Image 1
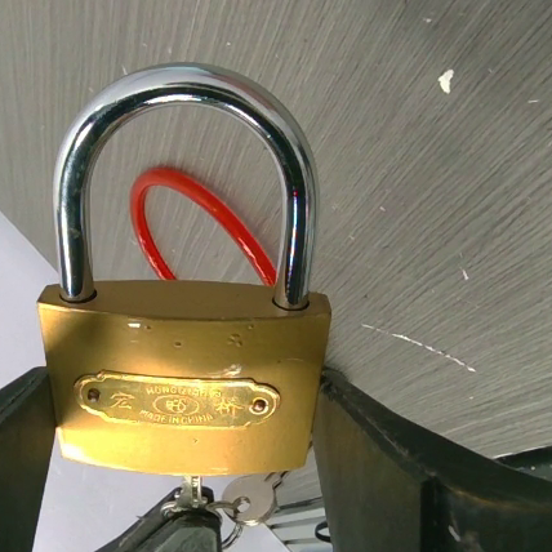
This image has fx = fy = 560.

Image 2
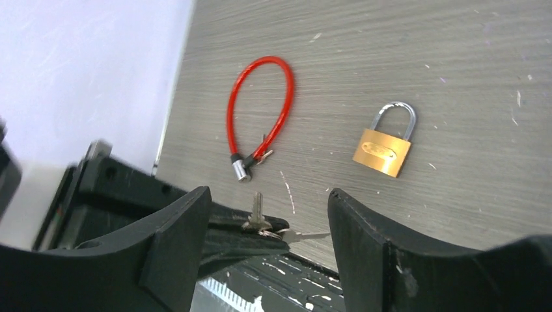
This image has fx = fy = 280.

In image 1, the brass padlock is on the left.
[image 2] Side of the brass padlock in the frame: right.
